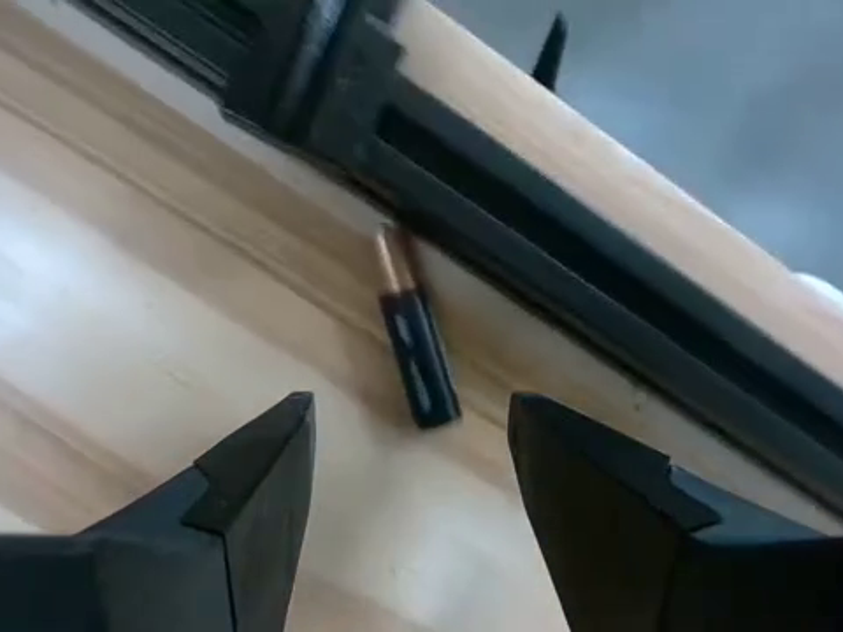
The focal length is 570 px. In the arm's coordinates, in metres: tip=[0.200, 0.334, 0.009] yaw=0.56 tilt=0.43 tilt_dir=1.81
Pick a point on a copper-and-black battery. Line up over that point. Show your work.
Copper-and-black battery: at (410, 323)
Going straight down, the gripper lands at: (406, 412)
Error right in the image ~ 0.000 m
Error up in the image ~ 0.019 m
Image right, in the arm's axes = (cos(yaw), sin(yaw)) = (cos(0.56), sin(0.56)) = (0.847, 0.531)
Image up, in the arm's axes = (-sin(yaw), cos(yaw)) = (-0.531, 0.847)
Move = error right * image right + error up * image up = 0.000 * (0.847, 0.531) + 0.019 * (-0.531, 0.847) = (-0.010, 0.016) m
New position = tip + move = (0.200, 0.334) + (-0.010, 0.016) = (0.190, 0.350) m
Distance to move = sqrt((-0.010)**2 + 0.016**2) = 0.019 m
Lined up already (within 0.02 m)? 0.019 < 0.02, so yes
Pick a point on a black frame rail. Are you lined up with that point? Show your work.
Black frame rail: at (292, 58)
Going straight down, the gripper lands at: (406, 412)
Error right in the image ~ -0.026 m
Error up in the image ~ 0.066 m
Image right, in the arm's axes = (cos(yaw), sin(yaw)) = (cos(0.56), sin(0.56)) = (0.847, 0.531)
Image up, in the arm's axes = (-sin(yaw), cos(yaw)) = (-0.531, 0.847)
Move = error right * image right + error up * image up = -0.026 * (0.847, 0.531) + 0.066 * (-0.531, 0.847) = (-0.057, 0.042) m
New position = tip + move = (0.200, 0.334) + (-0.057, 0.042) = (0.143, 0.376) m
Distance to move = sqrt((-0.057)**2 + 0.042**2) = 0.071 m
Lined up (within 0.02 m)? 0.071 >= 0.02, so no
